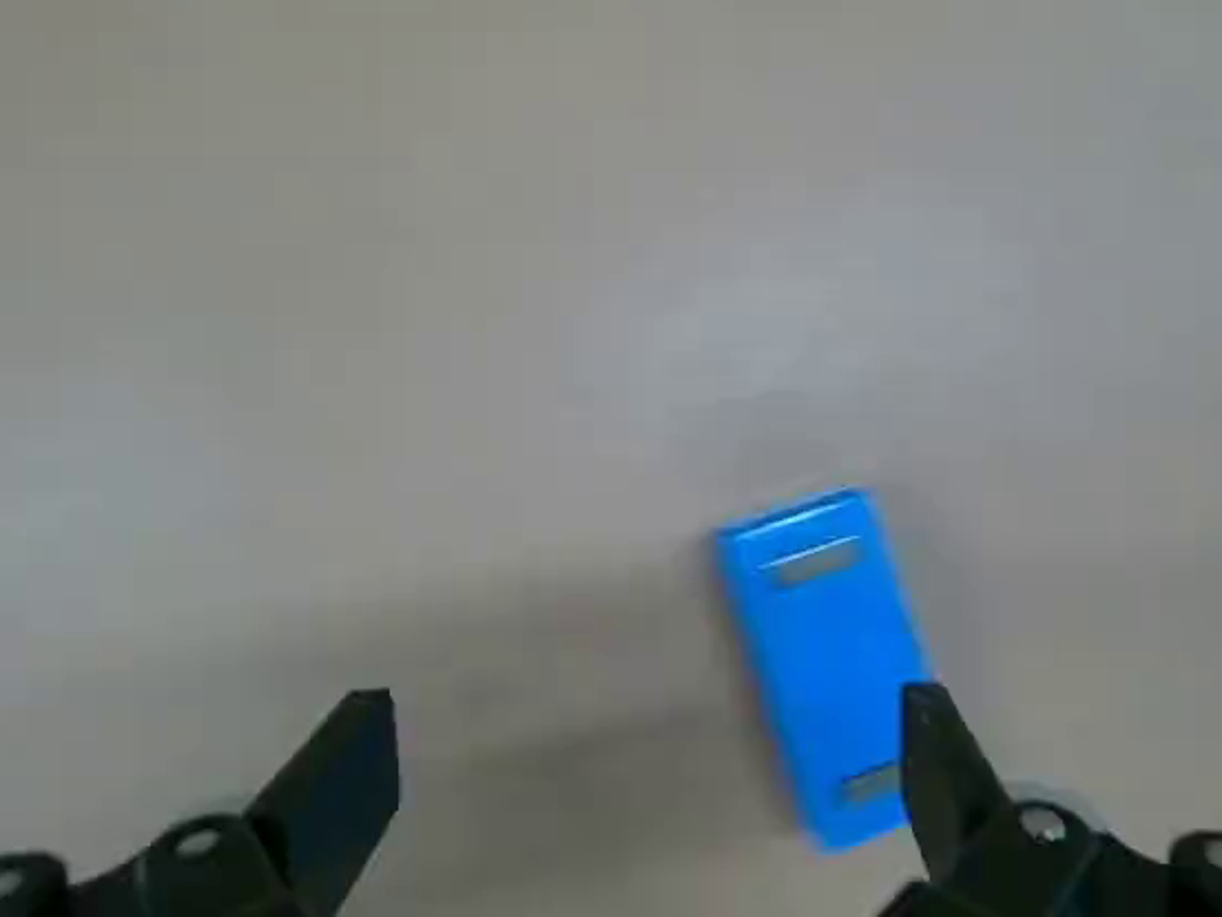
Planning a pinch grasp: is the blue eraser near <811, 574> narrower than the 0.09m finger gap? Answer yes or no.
yes
